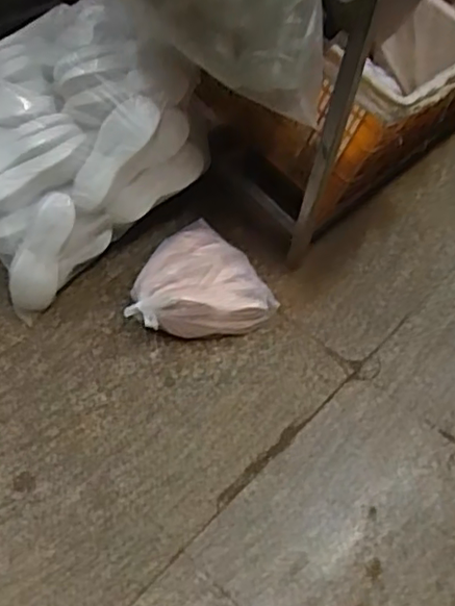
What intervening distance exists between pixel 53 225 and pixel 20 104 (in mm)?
293

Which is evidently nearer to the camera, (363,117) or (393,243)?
(363,117)

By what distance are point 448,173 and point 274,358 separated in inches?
36.81

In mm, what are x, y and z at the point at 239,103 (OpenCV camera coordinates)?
(31, -506, 1683)

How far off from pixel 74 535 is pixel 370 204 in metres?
1.253

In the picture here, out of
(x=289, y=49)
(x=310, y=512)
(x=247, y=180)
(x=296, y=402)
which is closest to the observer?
(x=289, y=49)

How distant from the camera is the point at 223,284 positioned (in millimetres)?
1634

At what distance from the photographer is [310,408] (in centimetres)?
154.1

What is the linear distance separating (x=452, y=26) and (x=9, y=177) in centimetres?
119.2

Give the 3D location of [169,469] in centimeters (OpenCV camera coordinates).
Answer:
(-12.2, 34.5, 139.4)

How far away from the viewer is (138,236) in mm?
1845

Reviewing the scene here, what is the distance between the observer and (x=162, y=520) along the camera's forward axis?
1331 mm

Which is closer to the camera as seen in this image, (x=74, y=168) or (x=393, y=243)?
(x=74, y=168)

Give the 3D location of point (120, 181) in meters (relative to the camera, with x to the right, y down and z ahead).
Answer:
(-0.255, -0.289, 1.572)

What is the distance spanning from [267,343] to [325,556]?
1.707ft

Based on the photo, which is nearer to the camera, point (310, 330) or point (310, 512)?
point (310, 512)

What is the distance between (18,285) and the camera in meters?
1.597

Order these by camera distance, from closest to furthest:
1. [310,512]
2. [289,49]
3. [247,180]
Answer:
[289,49] → [310,512] → [247,180]

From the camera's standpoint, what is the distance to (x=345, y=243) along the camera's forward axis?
1.885m

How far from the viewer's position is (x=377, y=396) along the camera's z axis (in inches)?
62.64

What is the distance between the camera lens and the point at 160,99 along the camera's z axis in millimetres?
1513

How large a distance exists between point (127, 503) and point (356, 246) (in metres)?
0.955

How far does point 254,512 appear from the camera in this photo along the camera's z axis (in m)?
1.371
